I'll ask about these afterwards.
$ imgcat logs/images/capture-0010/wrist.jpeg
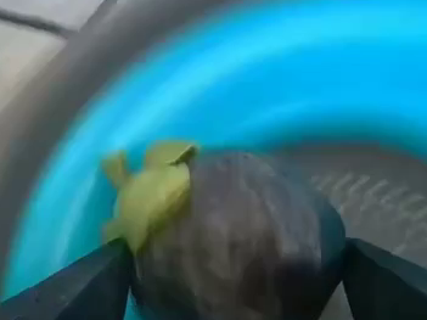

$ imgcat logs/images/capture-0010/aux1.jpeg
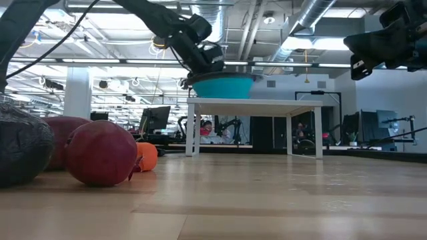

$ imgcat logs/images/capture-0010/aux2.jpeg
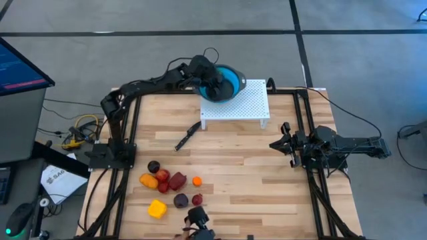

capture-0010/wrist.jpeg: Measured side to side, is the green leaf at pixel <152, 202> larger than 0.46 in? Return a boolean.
true

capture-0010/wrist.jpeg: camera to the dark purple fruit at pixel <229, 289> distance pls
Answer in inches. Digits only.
3.5

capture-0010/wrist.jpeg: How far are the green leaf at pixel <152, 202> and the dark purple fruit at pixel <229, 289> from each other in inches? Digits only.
1.1

